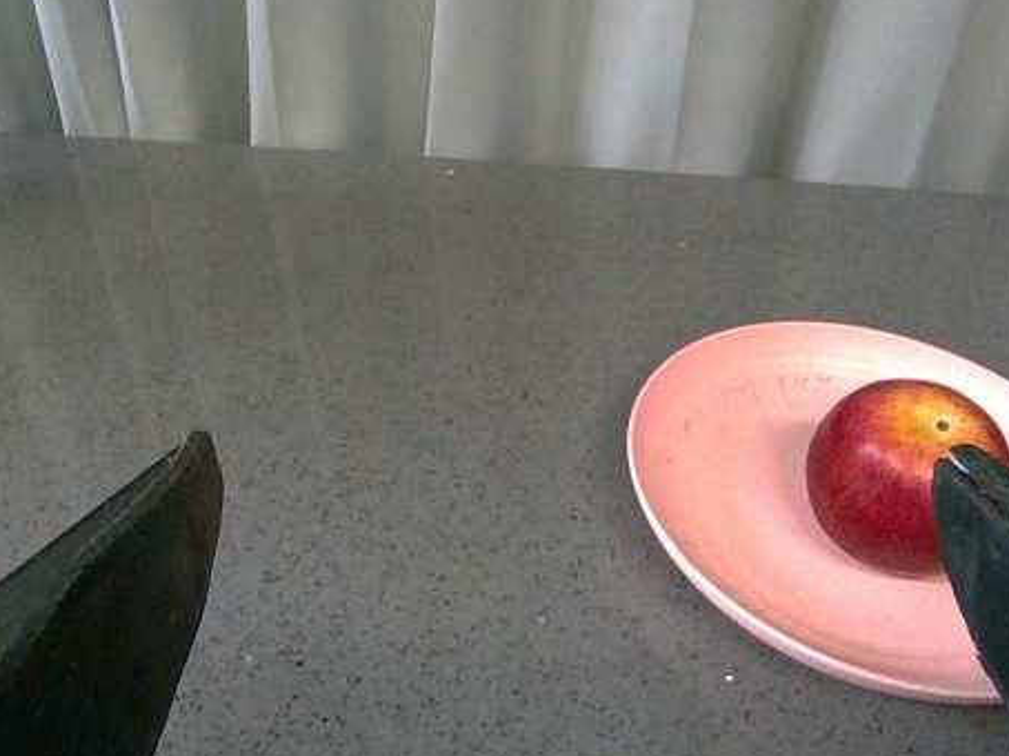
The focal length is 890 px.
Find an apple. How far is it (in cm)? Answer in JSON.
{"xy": [890, 468], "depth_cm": 35.4}
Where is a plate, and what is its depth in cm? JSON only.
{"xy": [734, 474], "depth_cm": 43.1}
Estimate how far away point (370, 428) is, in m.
0.465
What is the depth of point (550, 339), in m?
0.533
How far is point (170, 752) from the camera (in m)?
0.315
